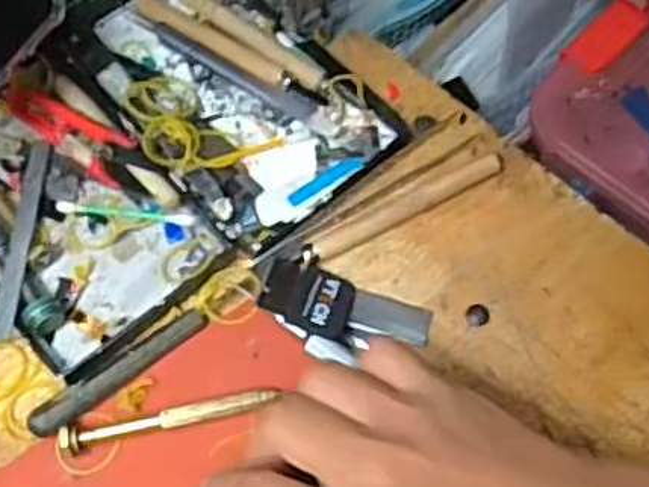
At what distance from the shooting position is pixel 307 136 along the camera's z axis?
0.440 meters

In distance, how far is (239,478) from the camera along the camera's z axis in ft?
1.021

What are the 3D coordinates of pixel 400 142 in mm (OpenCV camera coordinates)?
(38, -51, 435)

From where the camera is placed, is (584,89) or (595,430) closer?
(595,430)

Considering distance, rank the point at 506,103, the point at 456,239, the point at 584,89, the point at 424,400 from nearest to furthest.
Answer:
the point at 424,400, the point at 456,239, the point at 584,89, the point at 506,103

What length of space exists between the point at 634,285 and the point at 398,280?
109 mm

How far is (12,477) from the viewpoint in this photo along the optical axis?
0.375 m

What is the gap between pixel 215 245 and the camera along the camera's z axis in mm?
417

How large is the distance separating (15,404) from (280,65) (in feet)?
0.682

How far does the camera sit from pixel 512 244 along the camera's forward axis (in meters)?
0.408

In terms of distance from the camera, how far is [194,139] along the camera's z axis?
17.02 inches

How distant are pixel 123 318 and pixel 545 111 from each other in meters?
0.253

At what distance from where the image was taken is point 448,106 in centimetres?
44.3

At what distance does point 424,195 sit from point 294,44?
11.6 cm

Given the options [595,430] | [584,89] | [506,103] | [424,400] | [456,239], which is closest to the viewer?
[424,400]

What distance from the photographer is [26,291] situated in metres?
0.404

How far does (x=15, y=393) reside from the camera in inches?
15.56

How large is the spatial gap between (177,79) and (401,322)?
0.595 feet

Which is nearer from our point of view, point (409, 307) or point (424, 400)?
point (424, 400)

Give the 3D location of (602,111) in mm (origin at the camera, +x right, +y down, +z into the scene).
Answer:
(155, -74, 474)

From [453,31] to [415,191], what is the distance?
21.2 centimetres

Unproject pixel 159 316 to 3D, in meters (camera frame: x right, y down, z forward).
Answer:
(-0.076, 0.034, 0.401)

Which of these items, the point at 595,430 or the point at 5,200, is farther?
the point at 5,200
